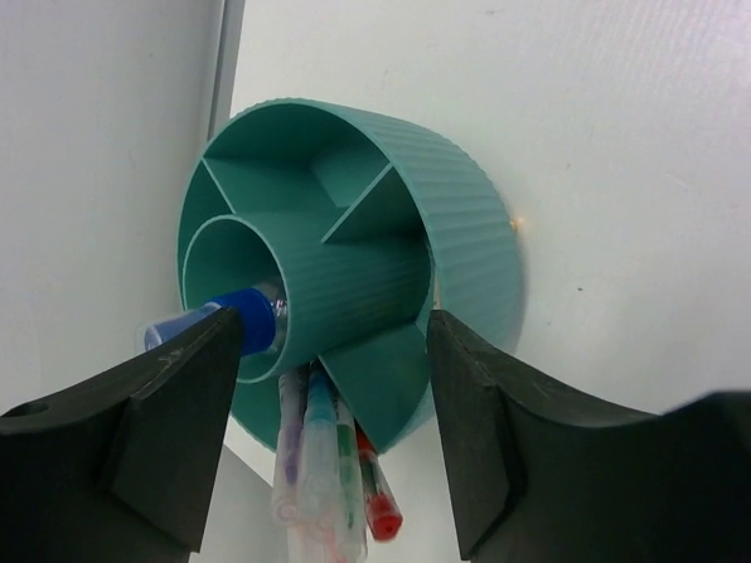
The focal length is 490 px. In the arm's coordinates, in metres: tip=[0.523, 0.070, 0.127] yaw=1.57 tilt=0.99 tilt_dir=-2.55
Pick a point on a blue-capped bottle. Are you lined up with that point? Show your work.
Blue-capped bottle: at (260, 304)
Spot straight below the gripper: (496, 277)
Offset right in the image ≈ -0.032 m
Offset up in the image ≈ 0.001 m
Image right, in the arm's axes = (cos(yaw), sin(yaw)) = (cos(1.57), sin(1.57)) = (0.001, 1.000)
Image up, in the arm's axes = (-sin(yaw), cos(yaw)) = (-1.000, 0.001)
Move = offset right × image right + offset up × image up = -0.032 × (0.001, 1.000) + 0.001 × (-1.000, 0.001) = (-0.001, -0.032) m
Goal = tip + move = (0.523, 0.070) + (-0.001, -0.032) = (0.522, 0.038) m
Length of the move = √((-0.001)² + (-0.032)²) = 0.032 m
Lined up (within 0.02 m)? 0.032 ≥ 0.02, so no
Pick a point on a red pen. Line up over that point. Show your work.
Red pen: at (386, 519)
Spot straight below the gripper: (496, 277)
Offset right in the image ≈ 0.022 m (measured in the arm's xy plane; from this camera angle, the point appears left of the landing spot)
Offset up in the image ≈ -0.055 m
Image right, in the arm's axes = (cos(yaw), sin(yaw)) = (cos(1.57), sin(1.57)) = (0.001, 1.000)
Image up, in the arm's axes = (-sin(yaw), cos(yaw)) = (-1.000, 0.001)
Move = offset right × image right + offset up × image up = 0.022 × (0.001, 1.000) + (-0.055) × (-1.000, 0.001) = (0.055, 0.022) m
Goal = tip + move = (0.523, 0.070) + (0.055, 0.022) = (0.578, 0.092) m
Length of the move = √(0.055² + 0.022²) = 0.059 m
Lined up before the move (within 0.02 m)? 0.059 ≥ 0.02, so no
